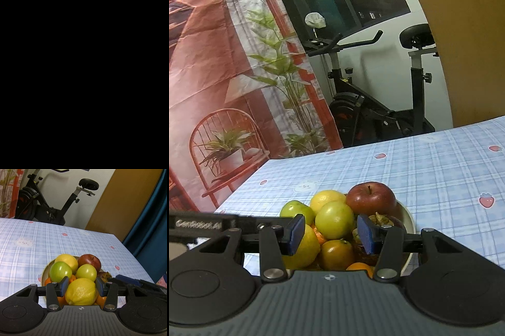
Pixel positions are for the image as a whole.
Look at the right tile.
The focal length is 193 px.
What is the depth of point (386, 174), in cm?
36.1
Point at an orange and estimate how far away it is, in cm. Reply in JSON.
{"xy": [336, 253], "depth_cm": 19.4}
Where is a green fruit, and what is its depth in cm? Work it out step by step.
Position in the image: (333, 223)
Opposite edges: (333, 200), (335, 239)
Apparent size = sqrt((335 - 333)^2 + (239 - 200)^2) = 39 px
Actual size ≈ 4.6 cm
Depth = focal length * actual size / apparent size = 193 * 4.6 / 39 = 22.8 cm
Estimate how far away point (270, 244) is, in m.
0.076
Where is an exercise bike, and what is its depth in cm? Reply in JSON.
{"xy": [375, 104], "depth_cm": 111.5}
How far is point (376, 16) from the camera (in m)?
1.038
